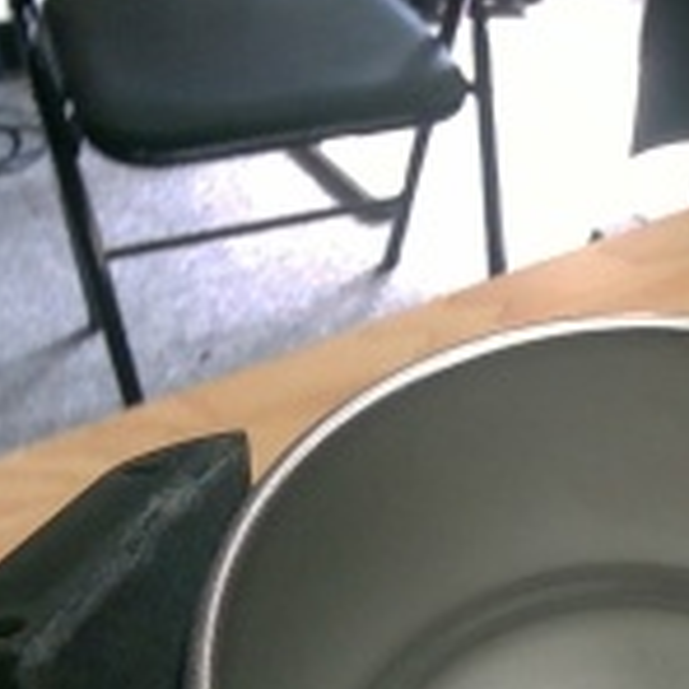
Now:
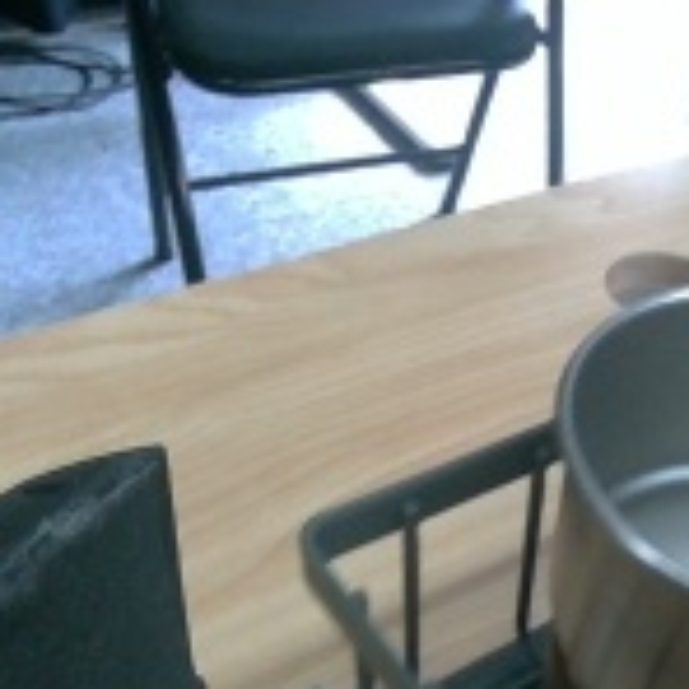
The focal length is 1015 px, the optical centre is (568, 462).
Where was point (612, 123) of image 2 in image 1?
[553, 162]
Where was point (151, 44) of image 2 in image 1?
[58, 119]
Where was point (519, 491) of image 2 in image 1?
hidden
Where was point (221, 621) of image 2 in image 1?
out of view
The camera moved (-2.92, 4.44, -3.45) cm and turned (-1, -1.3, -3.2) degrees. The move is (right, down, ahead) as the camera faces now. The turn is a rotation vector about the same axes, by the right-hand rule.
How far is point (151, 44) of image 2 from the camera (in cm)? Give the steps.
Same point in image 1: (58, 119)
Lens distortion: small
Without the rotation = (58, 119) rotated by (1, 1.3, 3.2) degrees = (104, 76)
Parallax in x = 104 - 151 = -47 px
Pixels from centre = 104 - 568 = -464 px
Depth = (focal length × move right - pixels from centre × move ahead) / parallax = (1015 × (-2.92) - (-464) × (-3.45)) / (-47) = (-2963.8 - 1600.8) / (-47) = -4564.6 / (-47) = 97.1 cm
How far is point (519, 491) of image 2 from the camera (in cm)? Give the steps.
Same point in image 1: hidden, so can't triangulate
Estimated depth ≈ 31.8 cm
